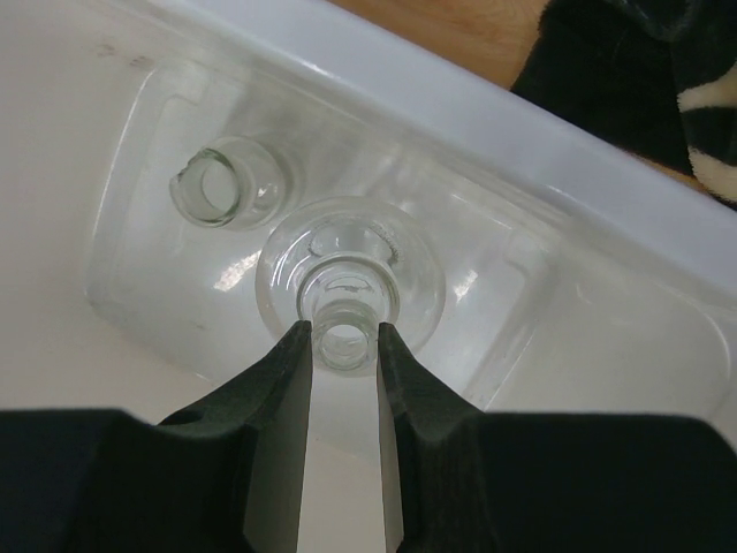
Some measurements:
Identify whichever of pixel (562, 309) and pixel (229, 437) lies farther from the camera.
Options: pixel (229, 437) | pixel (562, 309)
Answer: pixel (562, 309)
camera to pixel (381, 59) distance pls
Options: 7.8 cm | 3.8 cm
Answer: 7.8 cm
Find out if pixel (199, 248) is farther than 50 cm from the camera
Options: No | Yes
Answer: No
